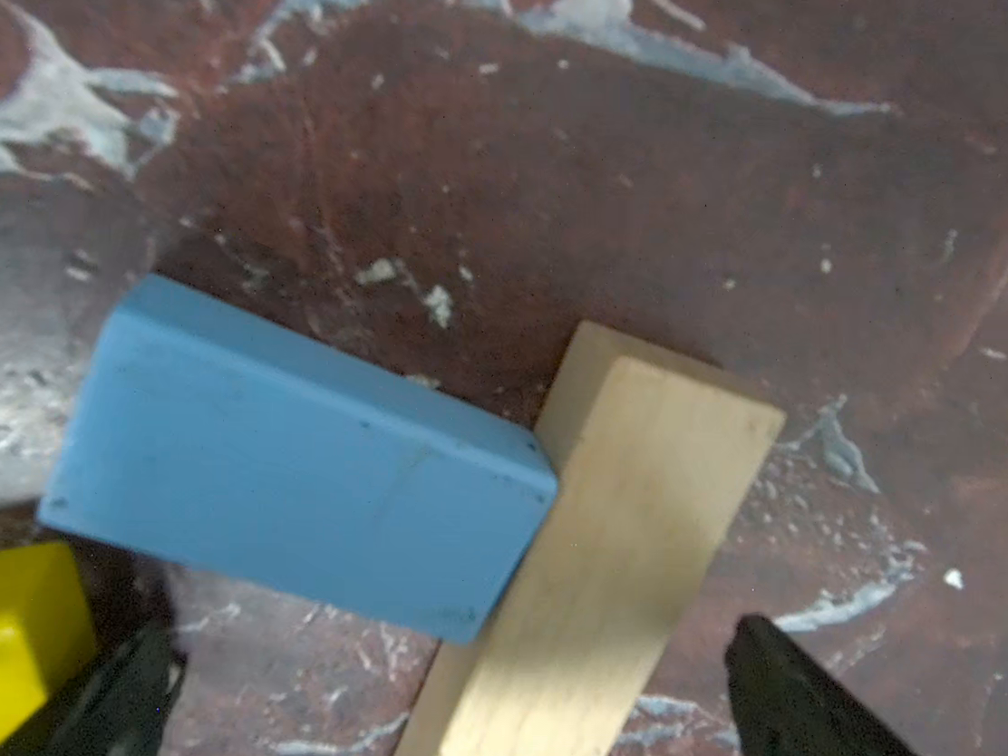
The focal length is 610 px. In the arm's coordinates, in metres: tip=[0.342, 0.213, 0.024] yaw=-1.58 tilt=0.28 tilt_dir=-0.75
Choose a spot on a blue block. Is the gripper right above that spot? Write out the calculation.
Blue block: pixel (264, 460)
Going straight down, the gripper lands at: (450, 647)
Offset right in the image ≈ -0.025 m
Offset up in the image ≈ 0.035 m
Image right, in the arm's axes = (cos(yaw), sin(yaw)) = (cos(-1.58), sin(-1.58)) = (-0.009, -1.000)
Image up, in the arm's axes = (-sin(yaw), cos(yaw)) = (1.000, -0.009)
Move = offset right · image right + offset up · image up = -0.025 · (-0.009, -1.000) + 0.035 · (1.000, -0.009) = (0.035, 0.025) m
Goal = tip + move = (0.342, 0.213) + (0.035, 0.025) = (0.377, 0.238) m
Length of the move = √(0.035² + 0.025²) = 0.043 m
Lined up (within 0.02 m)? 0.043 ≥ 0.02, so no
